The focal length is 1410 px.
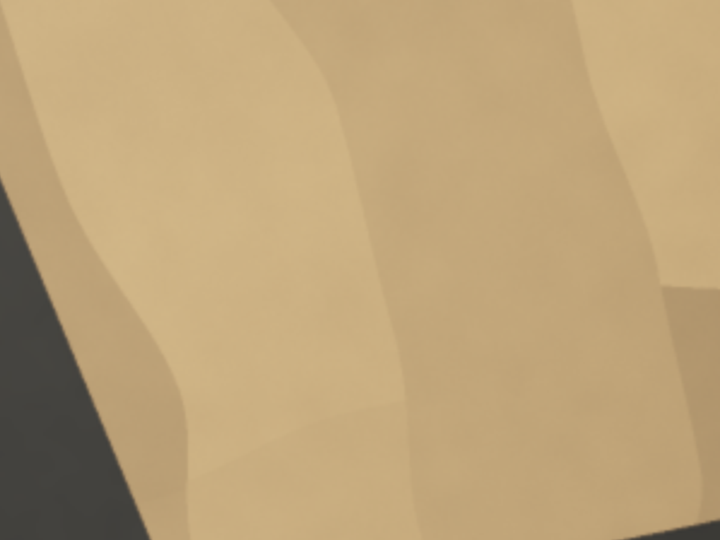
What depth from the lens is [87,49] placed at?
219 millimetres

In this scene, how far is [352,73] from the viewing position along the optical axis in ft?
0.73

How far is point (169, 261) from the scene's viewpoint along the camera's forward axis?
0.23 meters

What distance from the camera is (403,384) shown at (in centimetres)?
24.6

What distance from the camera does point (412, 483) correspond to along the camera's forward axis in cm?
25.5
